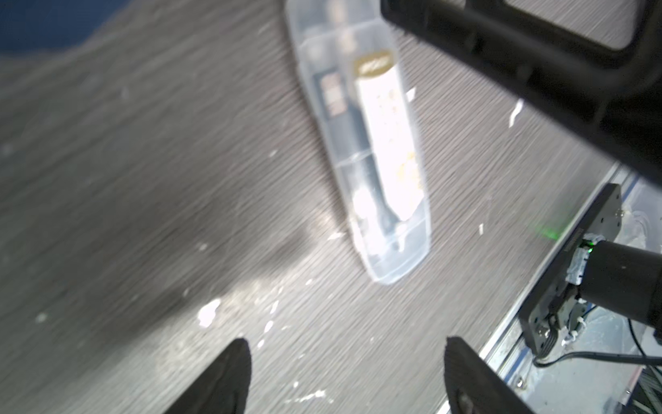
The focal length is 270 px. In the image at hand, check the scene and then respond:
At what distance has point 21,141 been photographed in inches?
3.18

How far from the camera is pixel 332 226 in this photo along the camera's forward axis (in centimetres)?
13.6

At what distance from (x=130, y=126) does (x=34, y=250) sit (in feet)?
0.149

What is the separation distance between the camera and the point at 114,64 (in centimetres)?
8.7

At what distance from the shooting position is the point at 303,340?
14.0cm

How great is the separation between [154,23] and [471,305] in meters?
0.243

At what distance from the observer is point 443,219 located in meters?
0.175

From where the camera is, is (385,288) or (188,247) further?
(385,288)

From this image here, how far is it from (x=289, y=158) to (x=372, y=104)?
0.136 ft

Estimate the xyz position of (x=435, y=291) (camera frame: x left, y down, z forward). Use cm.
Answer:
(-7.3, 5.4, 18.4)

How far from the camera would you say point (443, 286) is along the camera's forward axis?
0.615ft

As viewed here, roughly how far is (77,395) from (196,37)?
0.125 meters

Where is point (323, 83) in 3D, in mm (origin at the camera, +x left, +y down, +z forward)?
(3, -51, 118)

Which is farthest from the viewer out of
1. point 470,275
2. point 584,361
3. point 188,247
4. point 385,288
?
point 584,361

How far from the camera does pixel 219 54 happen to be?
0.326ft

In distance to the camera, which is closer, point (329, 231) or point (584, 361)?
point (329, 231)

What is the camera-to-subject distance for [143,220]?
0.324 feet

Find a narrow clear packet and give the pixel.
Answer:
[367,138]
